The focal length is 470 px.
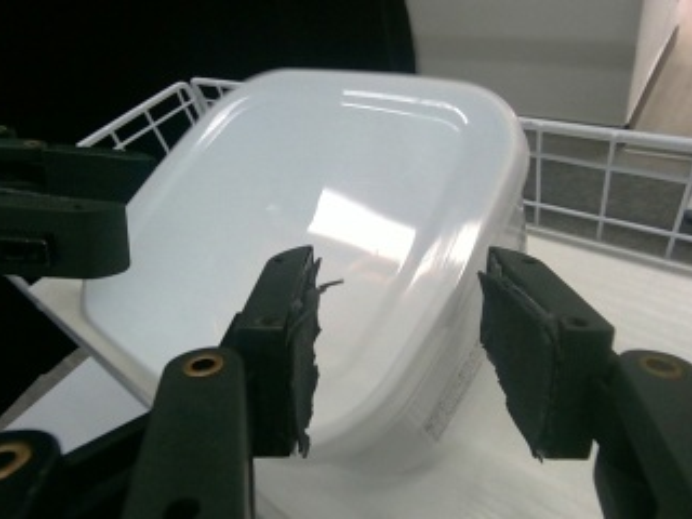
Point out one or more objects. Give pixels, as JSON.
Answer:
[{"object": "container", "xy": [336, 228]}]

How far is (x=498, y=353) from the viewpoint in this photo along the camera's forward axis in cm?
9.4

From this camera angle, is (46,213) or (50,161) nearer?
(46,213)

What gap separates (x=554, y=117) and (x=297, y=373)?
1790 mm

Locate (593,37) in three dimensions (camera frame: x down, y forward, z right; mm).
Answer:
(-672, 1391, 751)

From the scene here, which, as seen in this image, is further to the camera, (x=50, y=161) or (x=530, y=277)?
(x=50, y=161)

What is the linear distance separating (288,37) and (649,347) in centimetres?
132.4

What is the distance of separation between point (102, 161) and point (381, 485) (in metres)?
0.15

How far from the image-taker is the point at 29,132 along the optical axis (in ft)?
3.06

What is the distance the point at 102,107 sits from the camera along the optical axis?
3.323ft

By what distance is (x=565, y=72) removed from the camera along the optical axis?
4.936 feet

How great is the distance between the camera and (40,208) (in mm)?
137

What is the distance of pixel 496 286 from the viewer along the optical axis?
3.67 inches

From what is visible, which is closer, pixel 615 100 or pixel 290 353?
pixel 290 353

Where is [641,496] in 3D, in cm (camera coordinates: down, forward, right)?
(3.2, 6.2, 4.0)

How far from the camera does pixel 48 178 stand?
0.602 feet

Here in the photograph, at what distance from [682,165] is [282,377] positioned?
1.72m

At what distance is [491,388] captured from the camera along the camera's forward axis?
158mm
